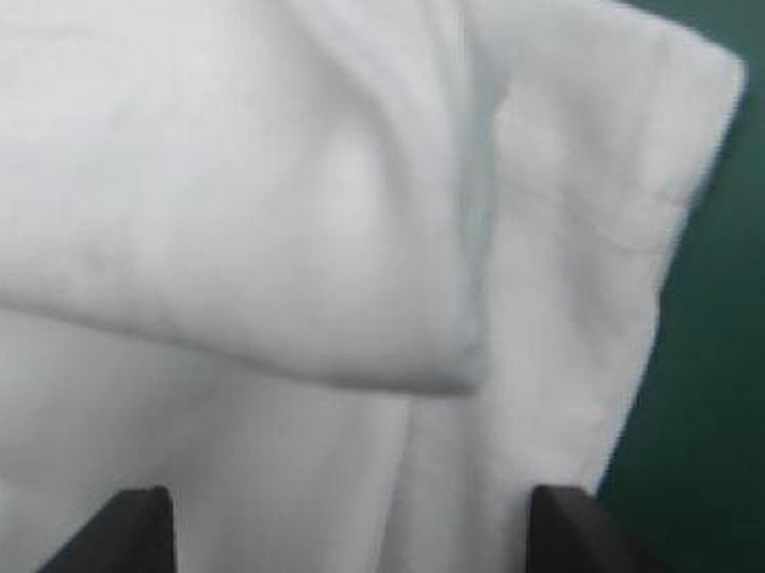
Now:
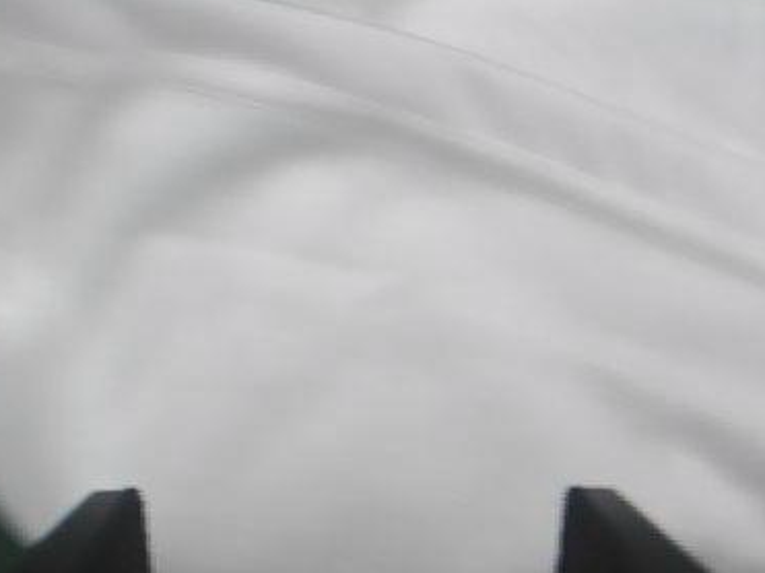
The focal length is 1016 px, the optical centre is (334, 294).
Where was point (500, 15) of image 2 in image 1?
out of view
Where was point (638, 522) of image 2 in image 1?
on the gripper
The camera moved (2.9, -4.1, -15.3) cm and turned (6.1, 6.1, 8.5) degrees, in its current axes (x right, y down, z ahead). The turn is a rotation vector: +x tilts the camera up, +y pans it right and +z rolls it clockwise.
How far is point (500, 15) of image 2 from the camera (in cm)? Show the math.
Same point in image 1: out of view, so can't triangulate
Depth by eye ≈ 26.6 cm
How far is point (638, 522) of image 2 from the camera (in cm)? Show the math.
Same point in image 1: it moves with the camera, so can't triangulate
Depth by eye ≈ 10.7 cm
